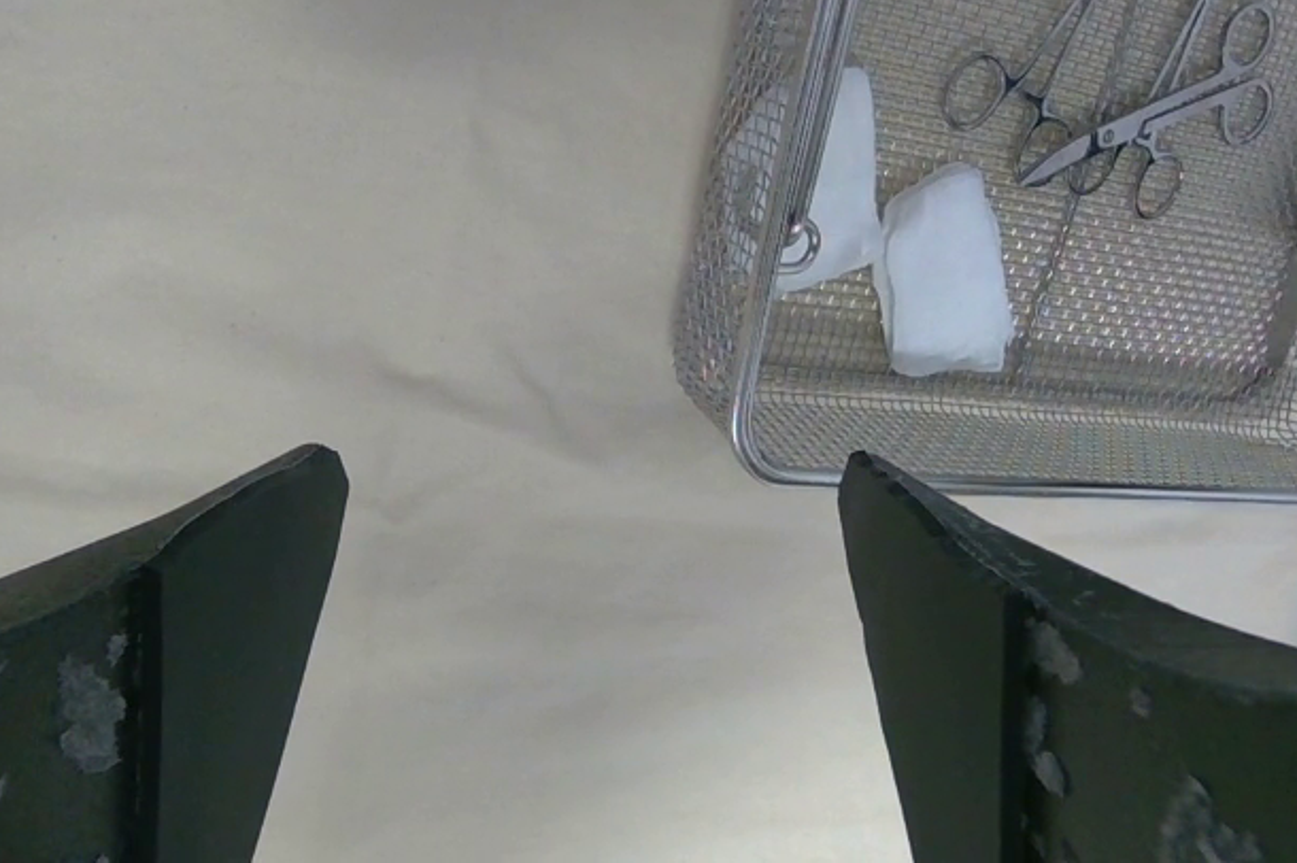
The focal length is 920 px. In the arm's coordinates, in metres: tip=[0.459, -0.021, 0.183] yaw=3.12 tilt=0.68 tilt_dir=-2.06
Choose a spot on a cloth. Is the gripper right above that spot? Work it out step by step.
Cloth: at (942, 288)
Where the gripper would land: (435, 272)
Gap right in the image ≈ 0.183 m
Gap up in the image ≈ -0.012 m
Image right, in the arm's axes = (cos(yaw), sin(yaw)) = (cos(3.12), sin(3.12)) = (-1.000, 0.022)
Image up, in the arm's axes = (-sin(yaw), cos(yaw)) = (-0.022, -1.000)
Move = gap right × image right + gap up × image up = 0.183 × (-1.000, 0.022) + (-0.012) × (-0.022, -1.000) = (-0.183, 0.016) m
Goal = tip + move = (0.459, -0.021) + (-0.183, 0.016) = (0.276, -0.005) m
Length of the move = √((-0.183)² + 0.016²) = 0.184 m
Lined up (within 0.02 m)? 0.184 ≥ 0.02, so no
